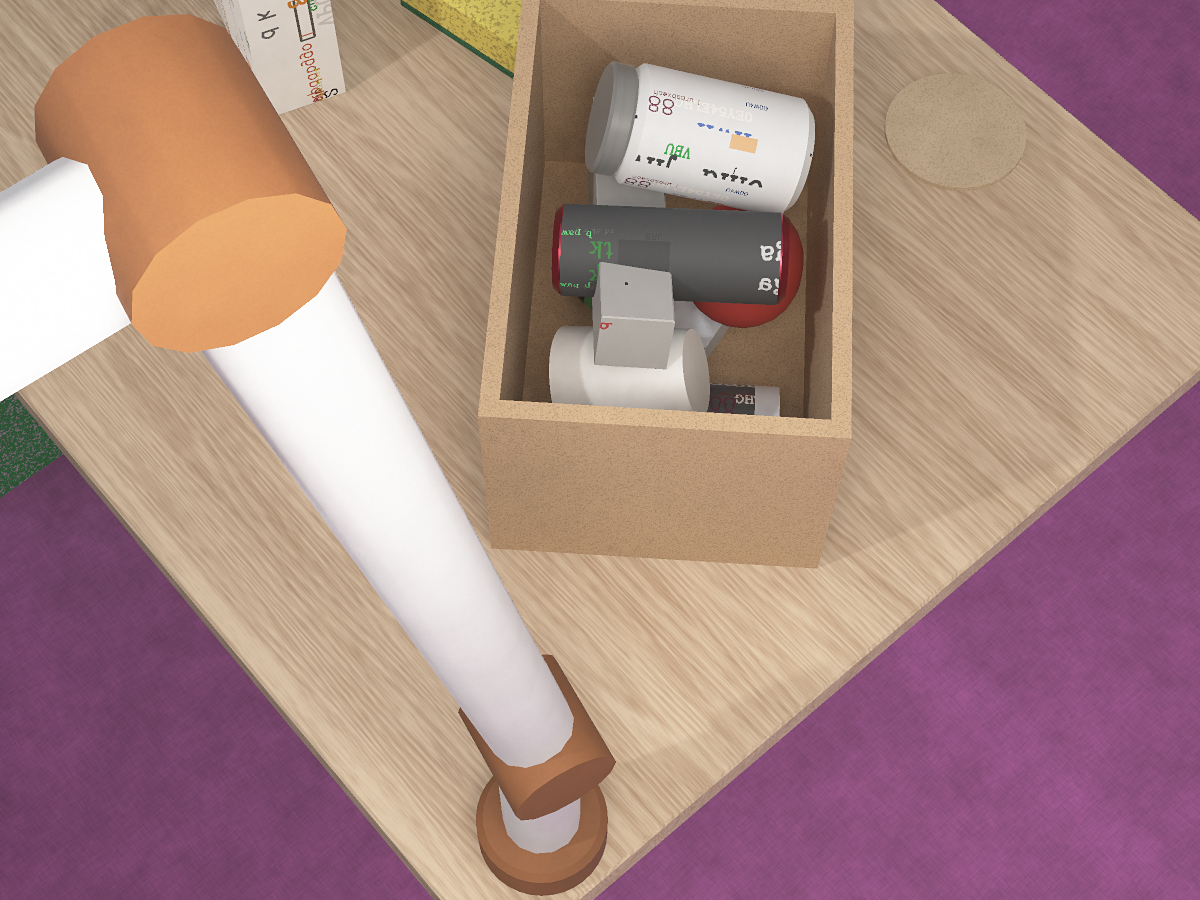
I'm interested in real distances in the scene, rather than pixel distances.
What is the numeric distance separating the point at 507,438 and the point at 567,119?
30.5cm

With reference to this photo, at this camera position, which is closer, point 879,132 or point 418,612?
point 418,612

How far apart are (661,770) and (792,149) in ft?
1.199

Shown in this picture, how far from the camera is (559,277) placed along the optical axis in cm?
111.3

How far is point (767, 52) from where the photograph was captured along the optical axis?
3.983ft

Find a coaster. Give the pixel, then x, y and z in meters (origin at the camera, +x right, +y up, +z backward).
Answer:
(955, 132), at (0.244, 0.218, -1.342)

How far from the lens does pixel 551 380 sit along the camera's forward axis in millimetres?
1119

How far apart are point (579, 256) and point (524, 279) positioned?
9.5 centimetres

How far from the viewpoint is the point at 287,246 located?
0.469 metres

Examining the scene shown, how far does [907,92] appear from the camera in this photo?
1357mm

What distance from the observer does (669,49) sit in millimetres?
1217

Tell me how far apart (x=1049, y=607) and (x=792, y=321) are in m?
1.049

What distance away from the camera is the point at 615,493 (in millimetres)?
1121

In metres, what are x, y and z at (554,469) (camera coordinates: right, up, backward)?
(-0.026, -0.011, -1.099)

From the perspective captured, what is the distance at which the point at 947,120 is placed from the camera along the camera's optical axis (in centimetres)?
134.7

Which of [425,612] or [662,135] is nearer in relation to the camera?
[425,612]

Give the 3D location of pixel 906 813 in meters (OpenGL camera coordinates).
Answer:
(0.329, -0.390, -2.101)

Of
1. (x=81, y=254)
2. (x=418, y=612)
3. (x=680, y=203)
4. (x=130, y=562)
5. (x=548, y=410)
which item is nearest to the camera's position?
(x=81, y=254)
